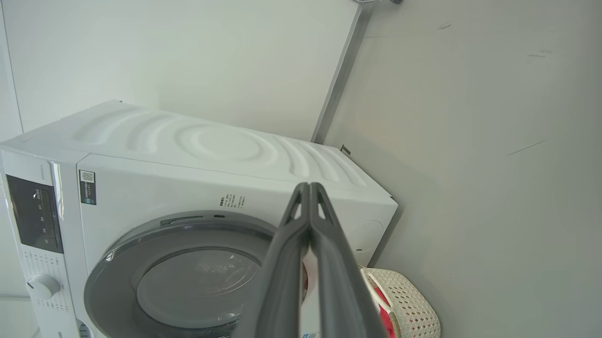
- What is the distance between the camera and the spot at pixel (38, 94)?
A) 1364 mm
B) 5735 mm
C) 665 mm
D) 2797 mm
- C
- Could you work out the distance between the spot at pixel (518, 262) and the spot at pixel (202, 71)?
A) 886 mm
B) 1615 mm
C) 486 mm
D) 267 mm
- A
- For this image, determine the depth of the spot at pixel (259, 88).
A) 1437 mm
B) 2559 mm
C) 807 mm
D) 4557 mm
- C
